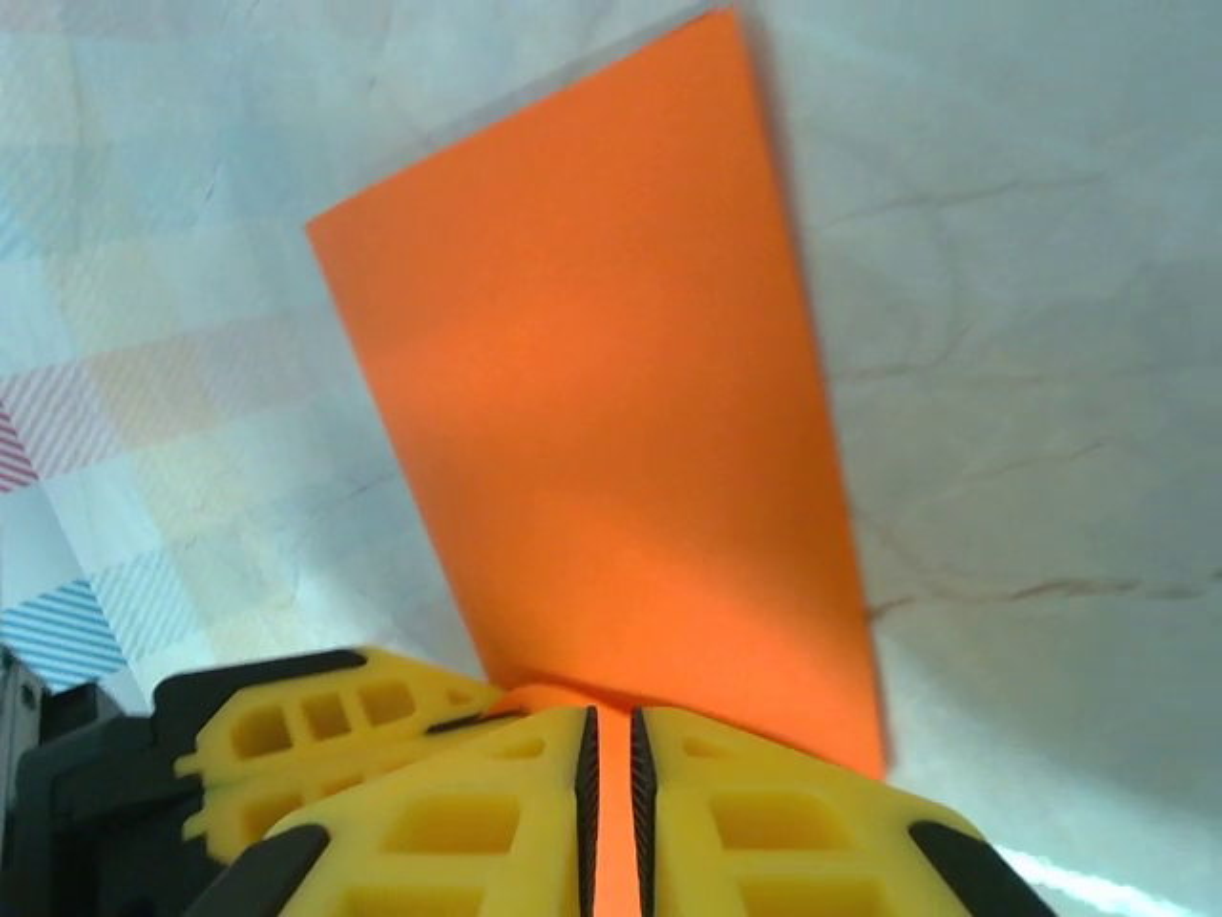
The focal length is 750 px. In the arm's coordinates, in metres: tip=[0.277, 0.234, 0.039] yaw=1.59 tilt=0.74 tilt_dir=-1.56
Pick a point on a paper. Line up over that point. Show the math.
Paper: at (569, 297)
Spot straight below the gripper: (737, 638)
Error right in the picture ≈ -0.031 m
Error up in the picture ≈ 0.047 m
Picture right, in the arm's axes = (cos(yaw), sin(yaw)) = (cos(1.59), sin(1.59)) = (-0.019, 1.000)
Picture up, in the arm's axes = (-sin(yaw), cos(yaw)) = (-1.000, -0.019)
Move = error right · picture right + error up · picture up = -0.031 · (-0.019, 1.000) + 0.047 · (-1.000, -0.019) = (-0.046, -0.032) m
New position = tip + move = (0.277, 0.234) + (-0.046, -0.032) = (0.231, 0.202) m
Length of the move = √((-0.046)² + (-0.032)²) = 0.056 m
Lined up before the move (within 0.02 m)? 0.056 ≥ 0.02, so no
